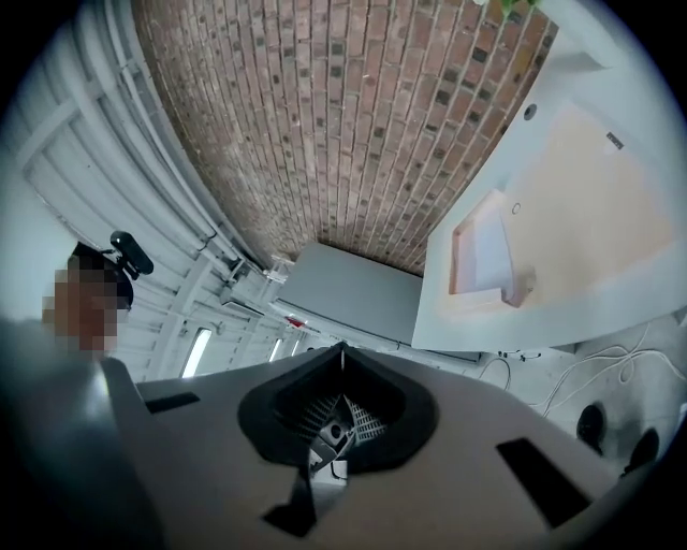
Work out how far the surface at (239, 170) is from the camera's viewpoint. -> Roughly 0.82 metres.
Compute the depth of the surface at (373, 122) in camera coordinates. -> Roughly 0.45 metres.
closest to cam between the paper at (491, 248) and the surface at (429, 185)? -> The paper at (491, 248).
